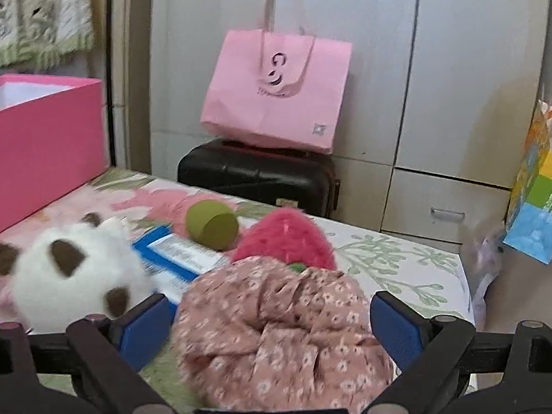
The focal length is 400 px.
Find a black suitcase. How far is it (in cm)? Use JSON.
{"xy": [256, 174], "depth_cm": 84.8}
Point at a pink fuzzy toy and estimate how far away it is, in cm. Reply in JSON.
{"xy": [283, 240], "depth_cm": 22.9}
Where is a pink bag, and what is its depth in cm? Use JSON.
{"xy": [276, 98], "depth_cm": 85.7}
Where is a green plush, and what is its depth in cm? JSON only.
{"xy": [213, 225], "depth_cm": 30.5}
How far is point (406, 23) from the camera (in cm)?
82.8
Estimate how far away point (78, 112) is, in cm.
37.0
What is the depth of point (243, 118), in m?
0.876
